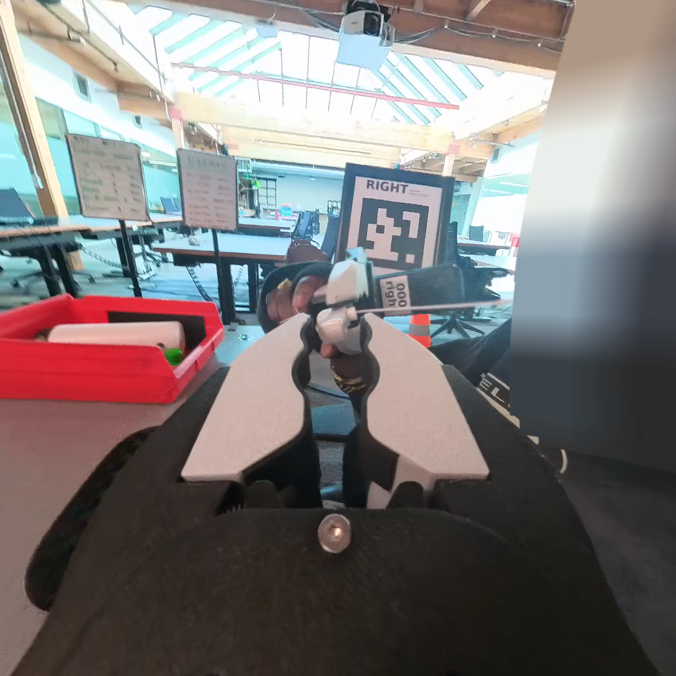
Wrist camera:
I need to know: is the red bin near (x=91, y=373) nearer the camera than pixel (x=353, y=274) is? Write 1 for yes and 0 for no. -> 0
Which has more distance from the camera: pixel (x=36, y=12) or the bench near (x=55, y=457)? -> pixel (x=36, y=12)
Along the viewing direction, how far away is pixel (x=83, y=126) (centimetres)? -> ~487.3 cm
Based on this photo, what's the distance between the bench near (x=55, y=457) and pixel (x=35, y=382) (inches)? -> ~5.7 in
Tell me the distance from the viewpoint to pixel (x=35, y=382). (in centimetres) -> ~40.0 cm
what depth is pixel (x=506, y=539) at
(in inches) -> ~2.0 in
